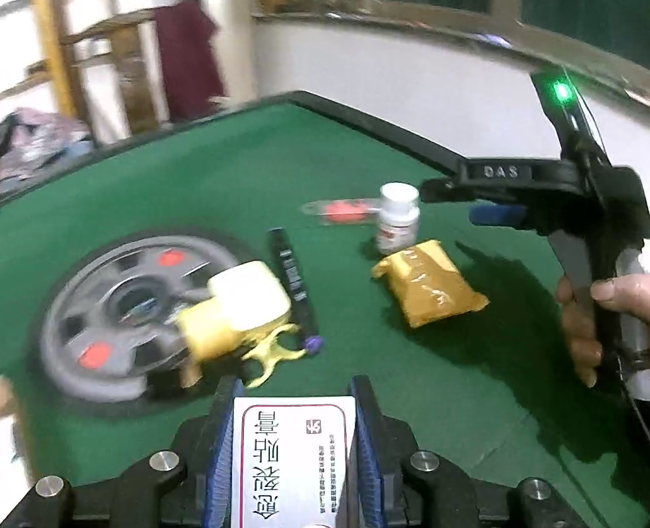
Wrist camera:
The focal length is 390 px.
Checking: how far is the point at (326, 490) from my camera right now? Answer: Approx. 8.3 cm.
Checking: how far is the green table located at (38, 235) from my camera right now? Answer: Approx. 38.8 cm.
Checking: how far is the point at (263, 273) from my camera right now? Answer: Approx. 29.8 cm.
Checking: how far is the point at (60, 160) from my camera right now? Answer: Approx. 134.3 cm.
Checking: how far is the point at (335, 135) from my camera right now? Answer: Approx. 57.7 cm.
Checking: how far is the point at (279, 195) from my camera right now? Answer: Approx. 43.2 cm.
